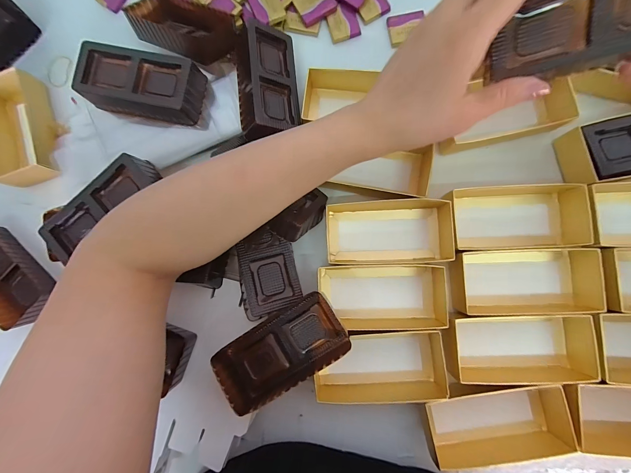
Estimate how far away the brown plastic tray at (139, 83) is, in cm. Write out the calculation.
Edges: (74, 72), (206, 95)
Physical size ≈ 13.0 cm
Size in pixels = √((206 − 74)² + (95 − 72)²) = 134 px
Focal length ≈ 270 px
Depth = focal length × physical size / size in pixels = 270 × 13.0 / 134 = 26.2 cm
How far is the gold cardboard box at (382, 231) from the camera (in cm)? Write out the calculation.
Edges: (326, 235), (454, 231)
Physical size ≈ 12.9 cm
Size in pixels = √((454 − 326)² + (235 − 231)²) = 128 px
Depth = focal length × physical size / size in pixels = 270 × 12.9 / 128 = 27.2 cm
